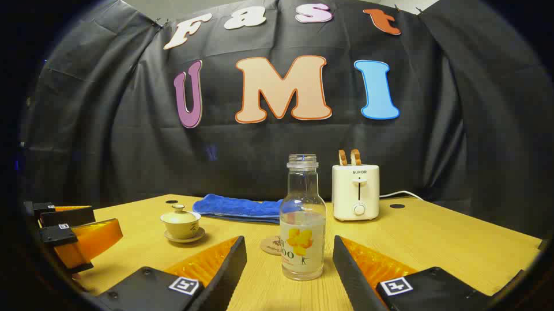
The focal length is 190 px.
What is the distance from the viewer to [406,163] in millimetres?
630

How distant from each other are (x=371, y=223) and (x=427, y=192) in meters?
0.46

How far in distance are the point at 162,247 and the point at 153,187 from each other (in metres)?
0.66

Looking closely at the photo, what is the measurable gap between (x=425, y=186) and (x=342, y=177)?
0.51 m

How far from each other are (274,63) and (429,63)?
30.90 inches

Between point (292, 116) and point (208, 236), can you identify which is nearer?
point (208, 236)

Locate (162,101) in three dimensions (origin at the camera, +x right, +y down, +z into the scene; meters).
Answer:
(-0.597, -0.314, 0.777)

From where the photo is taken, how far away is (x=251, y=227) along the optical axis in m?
0.47

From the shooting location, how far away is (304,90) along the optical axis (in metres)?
0.69

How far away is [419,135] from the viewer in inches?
23.96

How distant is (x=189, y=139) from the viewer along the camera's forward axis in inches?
30.03

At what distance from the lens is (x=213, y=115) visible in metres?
0.74

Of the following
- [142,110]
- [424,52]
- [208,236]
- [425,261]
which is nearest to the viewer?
[425,261]

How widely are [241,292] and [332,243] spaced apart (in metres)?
0.24

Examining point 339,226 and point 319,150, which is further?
point 319,150

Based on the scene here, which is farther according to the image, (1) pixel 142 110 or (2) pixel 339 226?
(1) pixel 142 110

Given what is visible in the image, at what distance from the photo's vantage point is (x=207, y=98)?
74.4cm

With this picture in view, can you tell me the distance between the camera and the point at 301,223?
0.21 metres

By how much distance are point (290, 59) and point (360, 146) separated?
20.36 inches

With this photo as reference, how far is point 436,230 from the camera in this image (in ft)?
0.93

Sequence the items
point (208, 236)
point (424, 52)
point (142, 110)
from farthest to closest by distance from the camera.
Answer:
point (142, 110)
point (424, 52)
point (208, 236)

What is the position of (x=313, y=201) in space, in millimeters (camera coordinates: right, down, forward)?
(45, 67, 222)

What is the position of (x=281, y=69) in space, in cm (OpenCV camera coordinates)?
(1.1, -41.3, 70.0)
